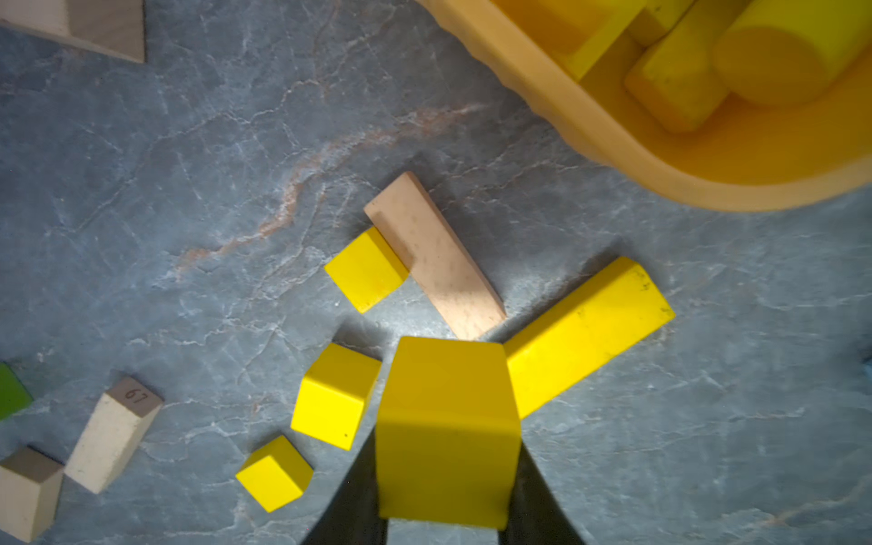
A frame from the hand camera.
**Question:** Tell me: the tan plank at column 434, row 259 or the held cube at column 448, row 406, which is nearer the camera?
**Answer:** The held cube

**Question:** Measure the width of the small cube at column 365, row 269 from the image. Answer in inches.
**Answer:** Around 1.1 inches

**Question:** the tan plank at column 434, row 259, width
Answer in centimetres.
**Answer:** Around 2.6 centimetres

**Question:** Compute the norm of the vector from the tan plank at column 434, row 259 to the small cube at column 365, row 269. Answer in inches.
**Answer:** Around 1.2 inches

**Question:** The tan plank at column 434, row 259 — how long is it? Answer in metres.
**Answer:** Around 0.075 metres

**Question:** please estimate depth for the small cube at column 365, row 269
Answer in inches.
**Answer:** Around 5.0 inches

